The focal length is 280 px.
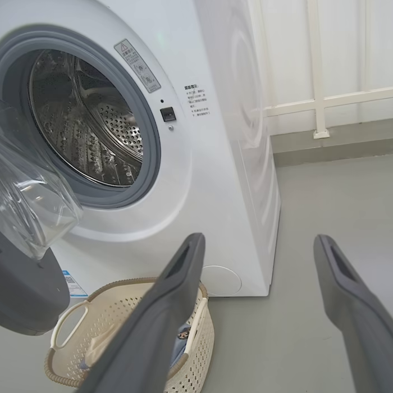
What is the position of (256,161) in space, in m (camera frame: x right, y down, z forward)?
(0.131, -0.076, 0.596)

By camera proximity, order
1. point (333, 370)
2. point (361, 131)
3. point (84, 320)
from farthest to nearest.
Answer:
1. point (361, 131)
2. point (84, 320)
3. point (333, 370)

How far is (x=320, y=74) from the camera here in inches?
39.47

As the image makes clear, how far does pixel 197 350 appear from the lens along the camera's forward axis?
460mm

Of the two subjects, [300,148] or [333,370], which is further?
[300,148]

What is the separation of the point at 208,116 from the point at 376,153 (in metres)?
0.904

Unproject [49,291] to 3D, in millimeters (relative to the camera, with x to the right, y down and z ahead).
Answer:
(-157, 104, 332)

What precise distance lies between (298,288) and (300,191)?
1.455 ft

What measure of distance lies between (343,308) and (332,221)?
778 mm

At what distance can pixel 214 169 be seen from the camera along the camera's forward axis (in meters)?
0.467

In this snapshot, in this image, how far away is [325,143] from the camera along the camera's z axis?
108.5cm

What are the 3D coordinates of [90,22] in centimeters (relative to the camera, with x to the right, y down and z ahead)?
(-14.9, -24.7, 42.0)

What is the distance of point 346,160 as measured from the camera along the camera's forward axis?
1.048 m

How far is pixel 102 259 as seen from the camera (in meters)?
0.692

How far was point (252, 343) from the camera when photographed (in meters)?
0.542

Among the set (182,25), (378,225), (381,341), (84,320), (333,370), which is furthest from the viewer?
(378,225)

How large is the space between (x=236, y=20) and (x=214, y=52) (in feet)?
0.597

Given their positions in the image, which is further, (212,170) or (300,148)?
(300,148)

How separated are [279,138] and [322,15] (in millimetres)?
501

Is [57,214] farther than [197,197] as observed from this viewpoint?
No

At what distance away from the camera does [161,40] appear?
387 millimetres

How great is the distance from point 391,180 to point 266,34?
71.5 cm

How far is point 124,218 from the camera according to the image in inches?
24.52
